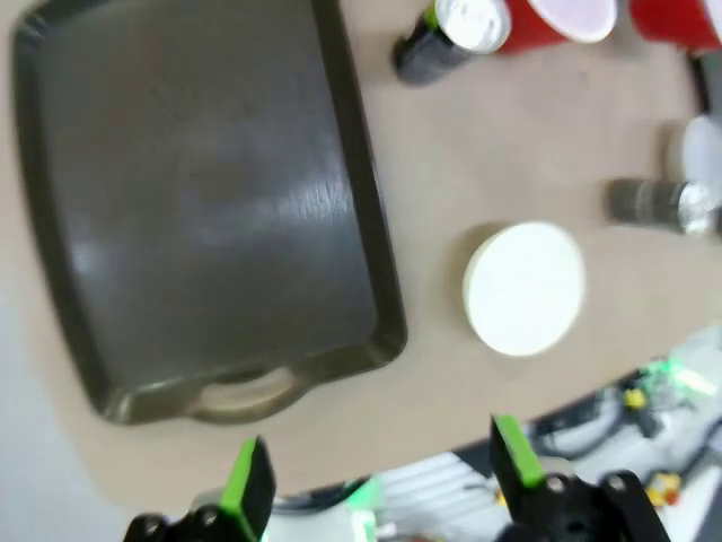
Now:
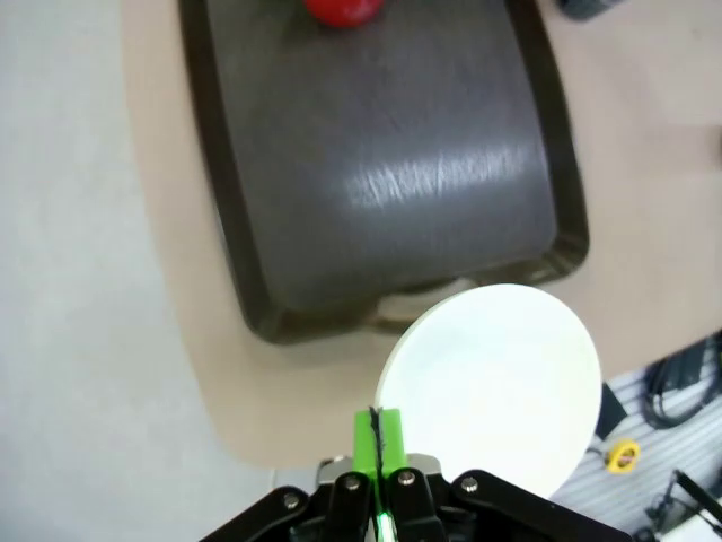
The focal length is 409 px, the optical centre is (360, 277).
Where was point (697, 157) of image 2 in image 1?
[568, 218]
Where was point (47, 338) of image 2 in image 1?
out of view
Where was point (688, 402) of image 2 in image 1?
[587, 436]
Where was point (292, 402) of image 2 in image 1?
[150, 468]
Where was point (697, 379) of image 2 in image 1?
[596, 415]
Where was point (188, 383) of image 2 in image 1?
hidden
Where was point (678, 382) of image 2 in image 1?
[571, 421]
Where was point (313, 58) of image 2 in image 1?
[127, 166]
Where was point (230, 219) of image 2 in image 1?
[72, 324]
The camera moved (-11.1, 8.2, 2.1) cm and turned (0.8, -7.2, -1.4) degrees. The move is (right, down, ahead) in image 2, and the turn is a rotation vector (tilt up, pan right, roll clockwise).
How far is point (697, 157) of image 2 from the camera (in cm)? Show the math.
Match in image 1: (568, 218)
Lens distortion: too large to triangulate
Depth by eye ≈ 32.0 cm
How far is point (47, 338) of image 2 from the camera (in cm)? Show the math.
Match in image 1: out of view, so can't triangulate
Depth by eye ≈ 112.3 cm
